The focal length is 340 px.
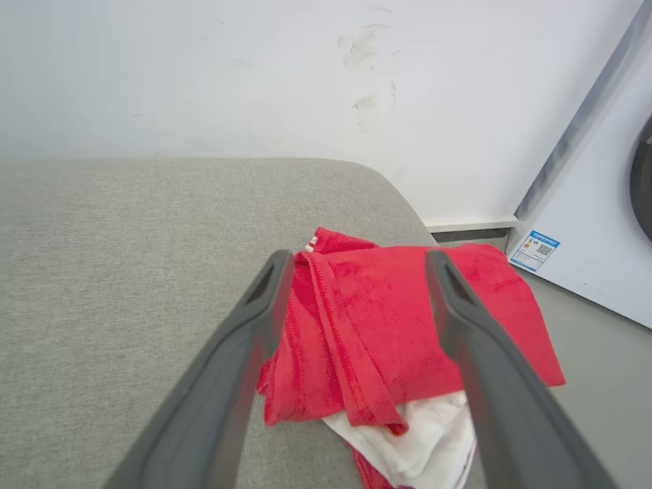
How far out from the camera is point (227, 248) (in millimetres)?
287

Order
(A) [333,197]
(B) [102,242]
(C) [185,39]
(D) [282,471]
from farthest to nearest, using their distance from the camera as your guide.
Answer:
(C) [185,39] → (A) [333,197] → (B) [102,242] → (D) [282,471]

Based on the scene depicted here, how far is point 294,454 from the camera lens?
185mm

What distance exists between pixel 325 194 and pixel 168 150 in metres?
0.332

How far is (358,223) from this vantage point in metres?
0.346

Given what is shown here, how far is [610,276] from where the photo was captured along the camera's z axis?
0.718 metres

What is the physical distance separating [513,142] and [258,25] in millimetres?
552

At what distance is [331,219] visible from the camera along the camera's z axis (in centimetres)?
34.2

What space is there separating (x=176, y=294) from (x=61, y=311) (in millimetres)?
68

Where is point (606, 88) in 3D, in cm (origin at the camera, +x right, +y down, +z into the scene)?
(53.9, -30.1, 57.2)

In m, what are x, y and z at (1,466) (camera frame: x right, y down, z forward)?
(-0.157, 0.108, 0.162)

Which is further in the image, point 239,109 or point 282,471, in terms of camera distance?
point 239,109

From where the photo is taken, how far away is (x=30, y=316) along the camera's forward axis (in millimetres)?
218

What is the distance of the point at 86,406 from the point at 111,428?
2.0 cm

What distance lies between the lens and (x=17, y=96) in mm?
467

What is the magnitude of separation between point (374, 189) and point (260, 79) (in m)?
0.264

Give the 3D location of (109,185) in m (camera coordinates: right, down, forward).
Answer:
(-0.213, -0.059, 0.339)

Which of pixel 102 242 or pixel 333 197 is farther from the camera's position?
pixel 333 197

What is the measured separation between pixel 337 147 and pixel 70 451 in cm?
54.9

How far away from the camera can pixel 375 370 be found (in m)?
0.186

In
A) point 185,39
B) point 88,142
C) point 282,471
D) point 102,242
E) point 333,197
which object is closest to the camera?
point 282,471

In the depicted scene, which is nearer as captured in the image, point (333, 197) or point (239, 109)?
point (333, 197)

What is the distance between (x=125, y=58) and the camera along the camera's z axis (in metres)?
0.464
